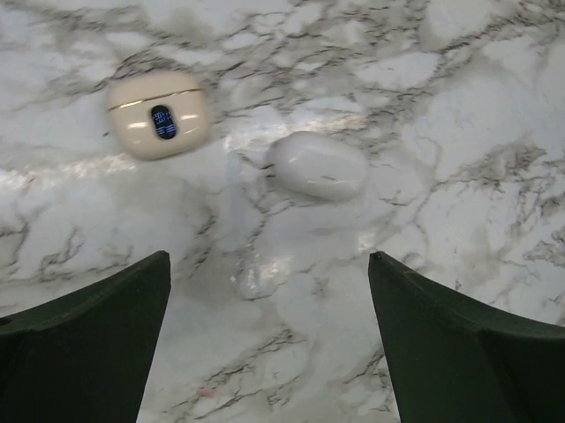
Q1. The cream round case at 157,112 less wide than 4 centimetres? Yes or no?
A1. no

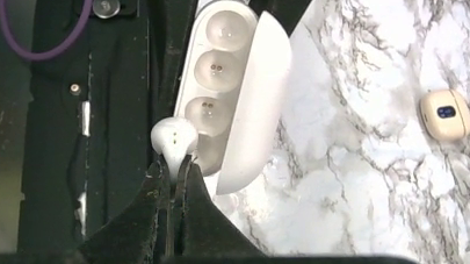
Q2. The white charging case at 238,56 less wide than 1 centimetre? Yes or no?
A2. no

